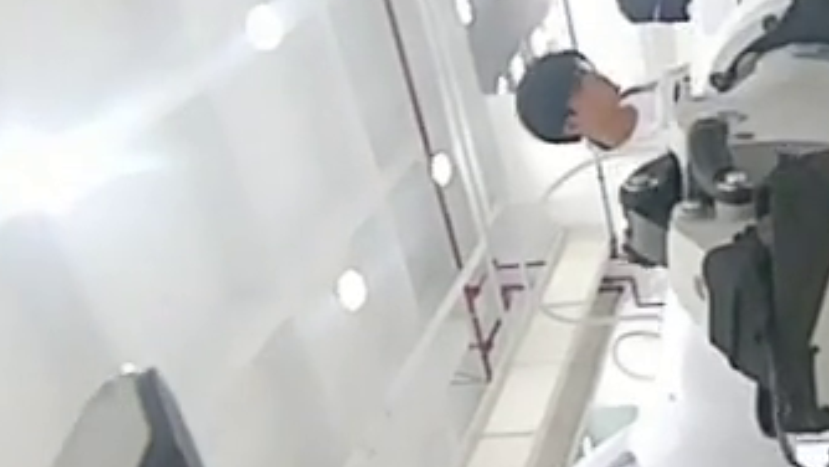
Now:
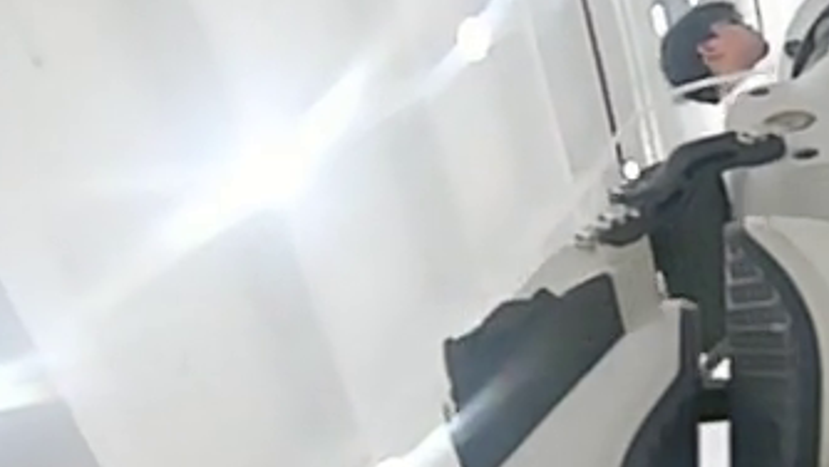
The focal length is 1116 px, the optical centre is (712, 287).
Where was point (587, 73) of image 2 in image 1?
[388, 62]
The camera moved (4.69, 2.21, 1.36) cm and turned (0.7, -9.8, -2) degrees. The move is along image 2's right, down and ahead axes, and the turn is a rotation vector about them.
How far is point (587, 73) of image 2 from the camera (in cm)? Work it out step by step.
Match in image 1: (388, 62)
Lens distortion: small
Corrected for the turn = (388, 62) rotated by (-0.7, 9.8, 2) degrees = (595, 76)
Parallax in x = 595 - 587 = 8 px, too small to triangulate
Depth by eye ~ 715.1 cm
